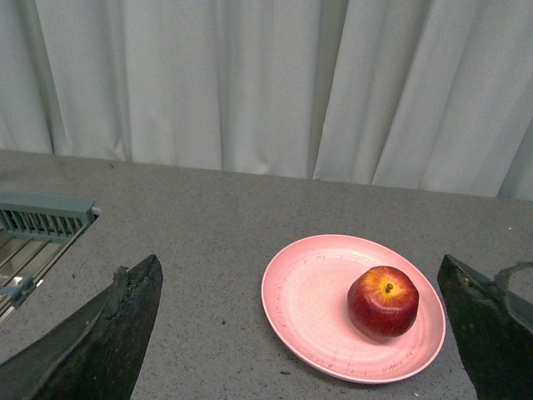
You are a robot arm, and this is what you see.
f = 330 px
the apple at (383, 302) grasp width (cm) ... 8.2
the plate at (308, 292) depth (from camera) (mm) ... 455
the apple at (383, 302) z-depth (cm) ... 36.1
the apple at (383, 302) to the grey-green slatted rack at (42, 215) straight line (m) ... 0.609
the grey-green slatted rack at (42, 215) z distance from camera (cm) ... 61.5
